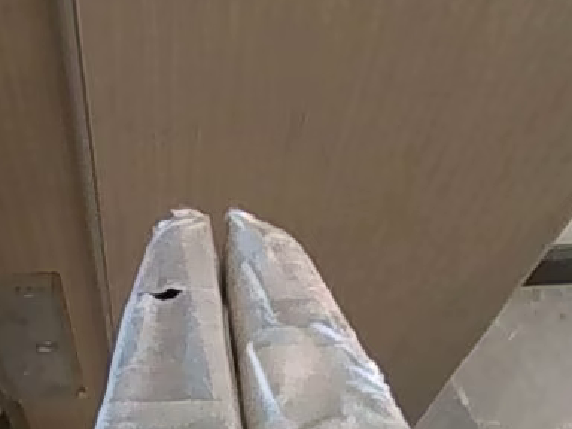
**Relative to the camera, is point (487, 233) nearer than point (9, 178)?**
Nope.

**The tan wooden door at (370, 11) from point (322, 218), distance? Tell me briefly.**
109 mm or so.

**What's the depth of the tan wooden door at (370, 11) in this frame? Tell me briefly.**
I'd say 269 mm.

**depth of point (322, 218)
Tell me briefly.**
About 362 mm.

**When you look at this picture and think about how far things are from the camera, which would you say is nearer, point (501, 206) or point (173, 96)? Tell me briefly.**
Looks like point (173, 96).

